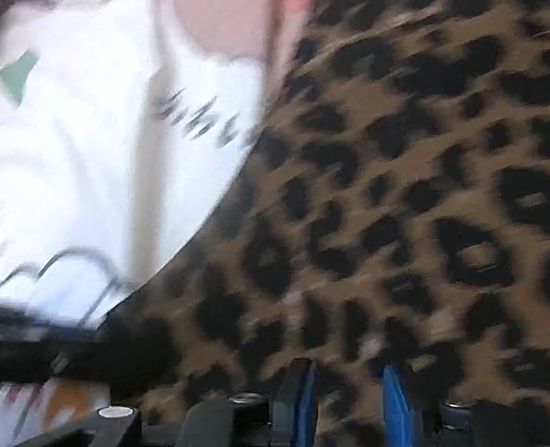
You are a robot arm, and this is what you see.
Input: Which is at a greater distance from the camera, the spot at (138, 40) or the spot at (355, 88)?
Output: The spot at (138, 40)
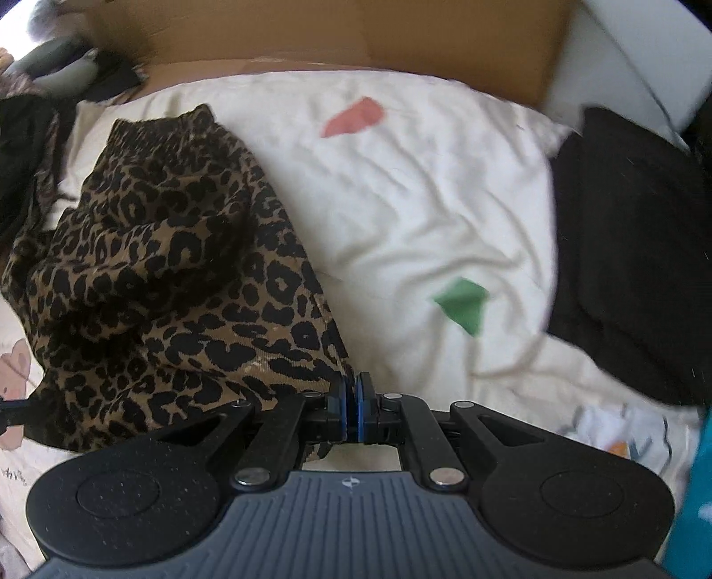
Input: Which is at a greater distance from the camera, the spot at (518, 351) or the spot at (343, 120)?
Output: The spot at (343, 120)
